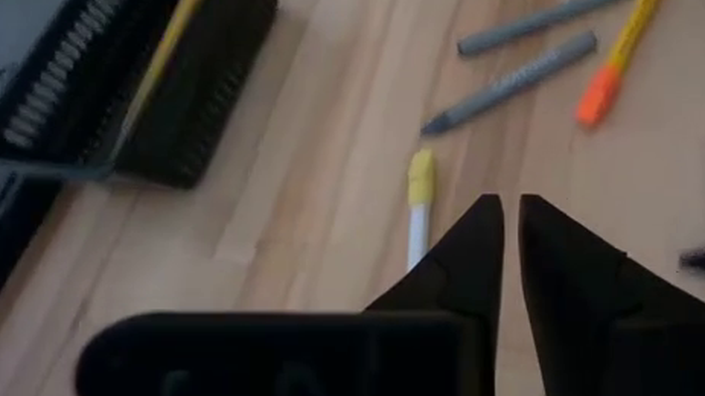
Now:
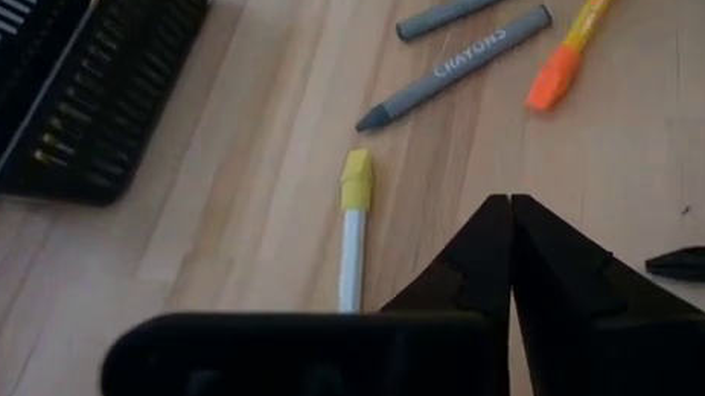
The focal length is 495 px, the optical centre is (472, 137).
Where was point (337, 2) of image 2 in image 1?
[398, 17]
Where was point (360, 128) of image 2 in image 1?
[424, 132]
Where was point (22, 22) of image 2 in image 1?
[108, 23]
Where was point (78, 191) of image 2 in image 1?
[167, 177]
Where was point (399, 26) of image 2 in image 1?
[460, 43]
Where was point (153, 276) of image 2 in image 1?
[231, 255]
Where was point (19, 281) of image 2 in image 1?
[106, 254]
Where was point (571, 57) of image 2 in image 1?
[616, 79]
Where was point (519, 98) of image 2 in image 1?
[568, 113]
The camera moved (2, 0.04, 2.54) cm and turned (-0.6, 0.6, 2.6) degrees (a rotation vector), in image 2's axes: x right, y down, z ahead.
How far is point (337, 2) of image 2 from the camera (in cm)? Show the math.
Same point in image 1: (398, 17)
Lens distortion: small
With the camera's turn undone = (398, 17) rotated by (0.6, -0.6, -2.6) degrees = (387, 15)
Disparity in x = 387 - 337 = 50 px
Pixels from centre = 387 - 472 = -85 px
Depth = (focal length * move right - pixels from centre * move ahead) / disparity = (495 * 2 - (-85) * 2.54) / 50 = (990 - (-215.9)) / 50 = 1205.9 / 50 = 24.1 cm
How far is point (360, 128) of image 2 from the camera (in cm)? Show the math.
Same point in image 1: (424, 132)
Lens distortion: small
With the camera's turn undone = (424, 132) rotated by (0.6, -0.6, -2.6) degrees = (418, 129)
Disparity in x = 418 - 360 = 58 px
Pixels from centre = 418 - 472 = -54 px
Depth = (focal length * move right - pixels from centre * move ahead) / disparity = (495 * 2 - (-54) * 2.54) / 58 = (990 - (-137.16)) / 58 = 1127.16 / 58 = 19.4 cm
